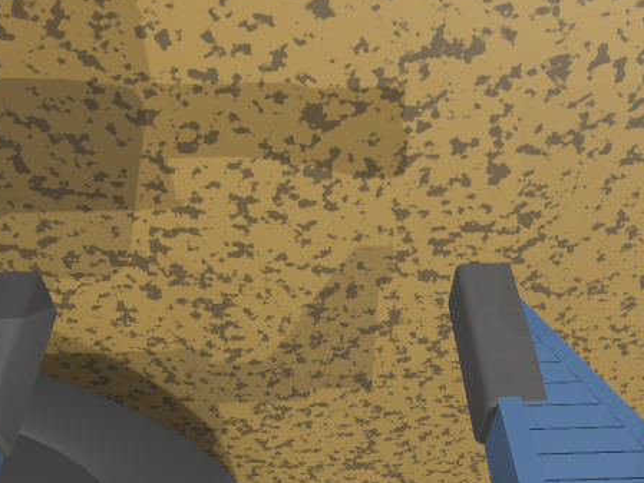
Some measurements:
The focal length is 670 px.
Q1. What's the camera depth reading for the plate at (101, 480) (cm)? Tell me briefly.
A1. Looks like 21.5 centimeters.

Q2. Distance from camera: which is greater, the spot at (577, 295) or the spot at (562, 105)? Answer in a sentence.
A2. The spot at (577, 295) is deeper.

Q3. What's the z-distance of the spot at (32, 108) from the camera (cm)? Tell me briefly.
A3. 11.7 centimeters, roughly.

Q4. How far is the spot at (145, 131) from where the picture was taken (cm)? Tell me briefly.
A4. 12.1 centimeters from the camera.

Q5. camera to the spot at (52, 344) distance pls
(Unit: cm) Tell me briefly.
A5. Maybe 16.9 centimeters.

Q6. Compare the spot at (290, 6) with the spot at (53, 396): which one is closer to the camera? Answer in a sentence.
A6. That's the spot at (290, 6).

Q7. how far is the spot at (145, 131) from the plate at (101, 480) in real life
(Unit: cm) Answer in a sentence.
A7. It comes to 13.9 centimeters.

